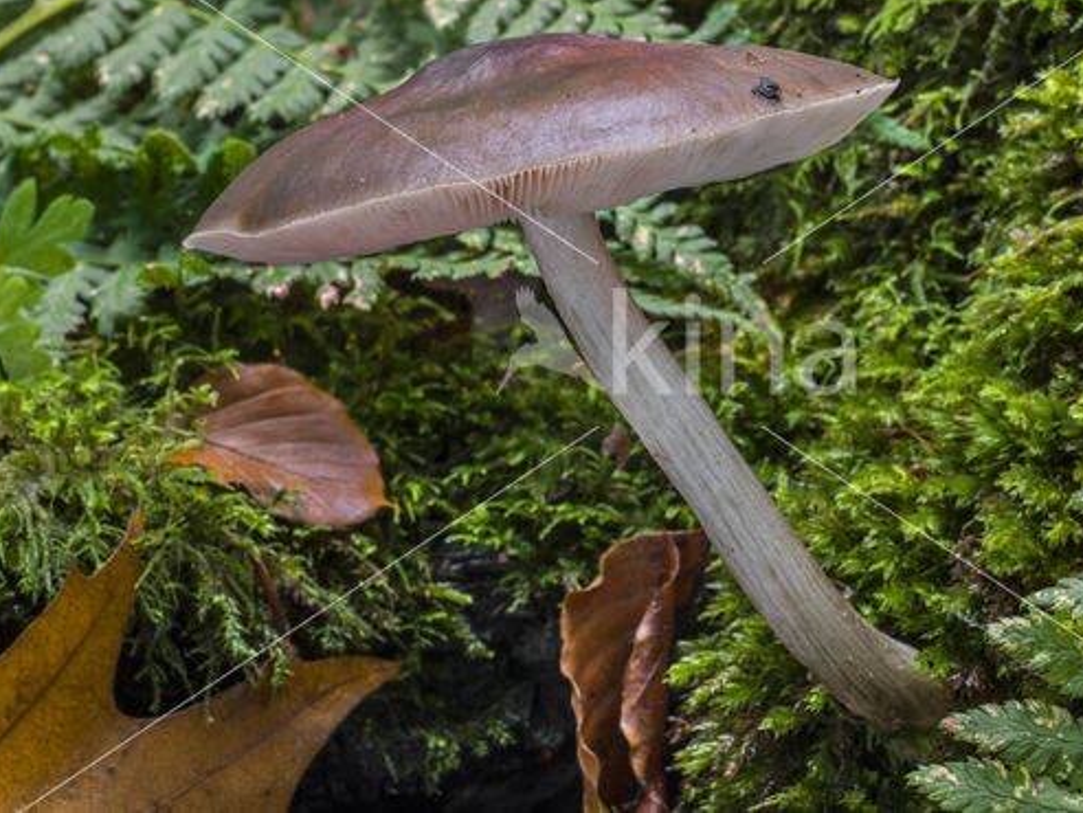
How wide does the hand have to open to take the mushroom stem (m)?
0.010 m
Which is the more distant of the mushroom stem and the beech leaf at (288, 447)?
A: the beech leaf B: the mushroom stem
A
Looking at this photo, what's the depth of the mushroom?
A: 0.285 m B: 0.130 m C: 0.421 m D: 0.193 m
D
